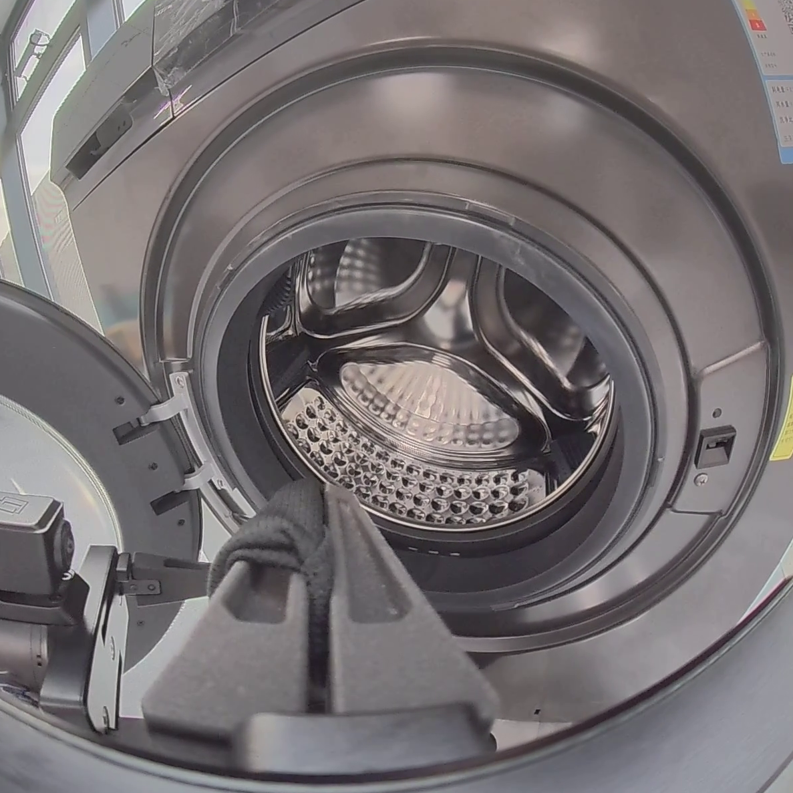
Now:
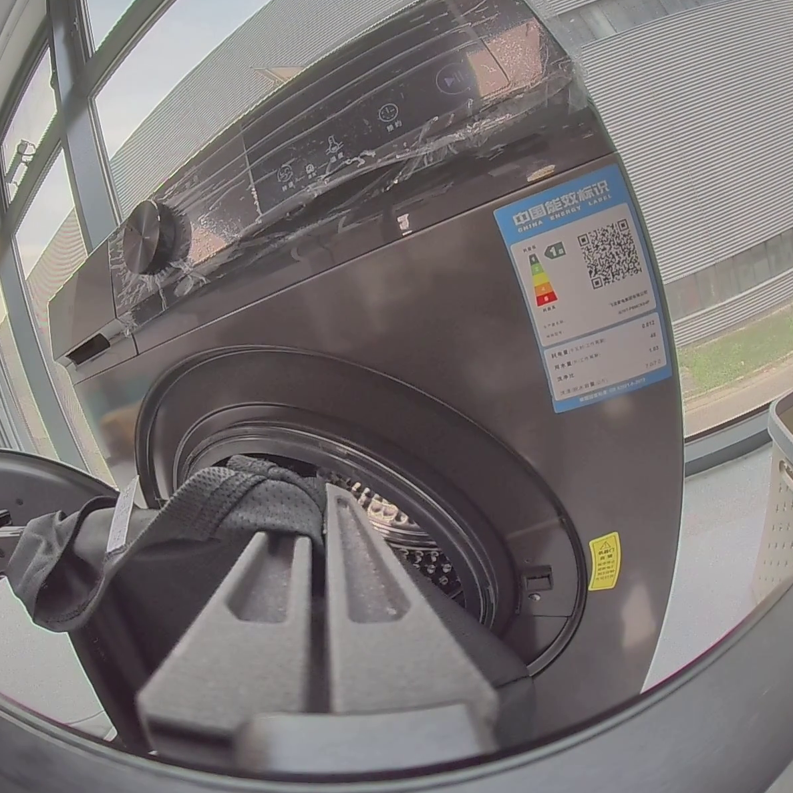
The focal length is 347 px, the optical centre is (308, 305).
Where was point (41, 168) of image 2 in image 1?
[54, 58]
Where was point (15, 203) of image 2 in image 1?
[24, 99]
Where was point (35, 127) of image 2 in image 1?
[52, 17]
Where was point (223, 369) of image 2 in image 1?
[314, 107]
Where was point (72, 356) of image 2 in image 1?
[74, 165]
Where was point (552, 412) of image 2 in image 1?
[777, 162]
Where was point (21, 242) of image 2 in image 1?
[27, 141]
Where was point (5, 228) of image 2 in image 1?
[11, 126]
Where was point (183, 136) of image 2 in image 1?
hidden
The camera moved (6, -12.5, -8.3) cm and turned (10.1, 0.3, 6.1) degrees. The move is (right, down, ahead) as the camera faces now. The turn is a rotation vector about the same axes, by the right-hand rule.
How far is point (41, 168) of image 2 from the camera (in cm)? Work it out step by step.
Match in image 1: (54, 58)
Lens distortion: too large to triangulate
Depth ~ 166.3 cm
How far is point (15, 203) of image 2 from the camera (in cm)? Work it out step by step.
Match in image 1: (24, 99)
Lens distortion: too large to triangulate
Depth ~ 192.6 cm
